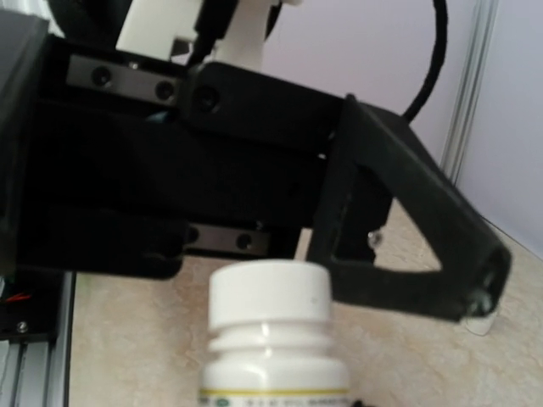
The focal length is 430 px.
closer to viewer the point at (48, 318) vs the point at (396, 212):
the point at (48, 318)
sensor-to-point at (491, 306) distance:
79 millimetres
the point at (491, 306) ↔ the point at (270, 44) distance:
647 millimetres
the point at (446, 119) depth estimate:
858 millimetres
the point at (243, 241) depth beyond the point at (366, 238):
21 millimetres
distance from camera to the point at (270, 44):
664 millimetres
